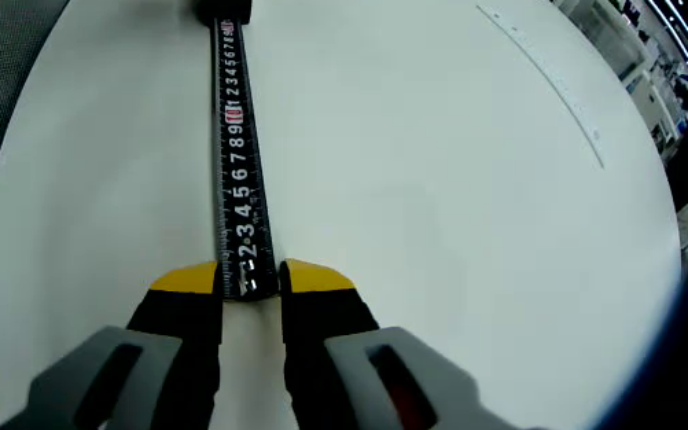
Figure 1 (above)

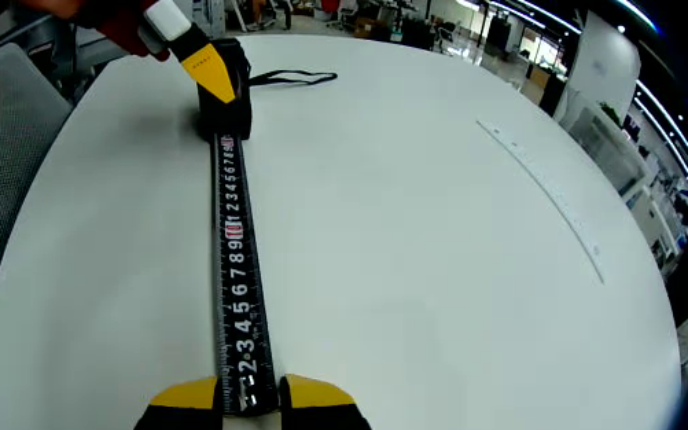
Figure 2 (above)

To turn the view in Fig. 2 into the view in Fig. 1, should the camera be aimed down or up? Down.
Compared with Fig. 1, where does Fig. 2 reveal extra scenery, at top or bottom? Top.
